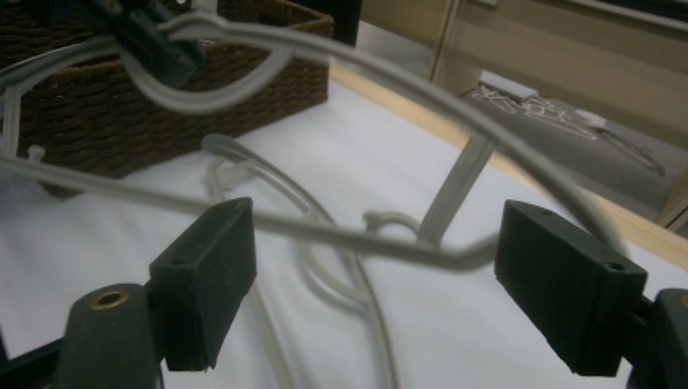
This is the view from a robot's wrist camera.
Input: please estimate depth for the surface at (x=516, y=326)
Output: 29.5 centimeters
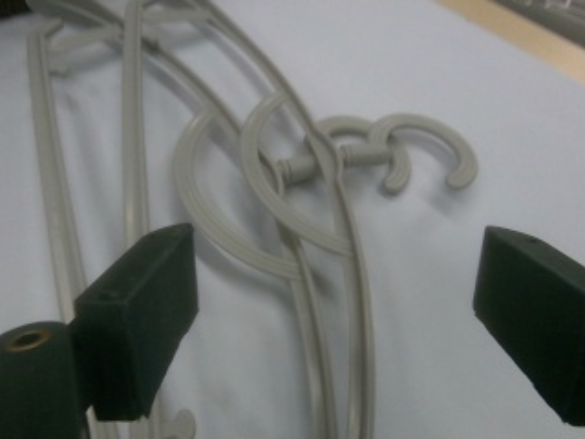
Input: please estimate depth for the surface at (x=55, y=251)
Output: 19.0 centimeters
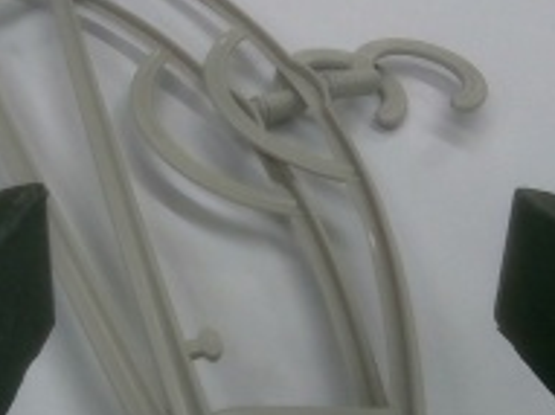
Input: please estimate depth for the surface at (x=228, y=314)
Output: 22.7 centimeters
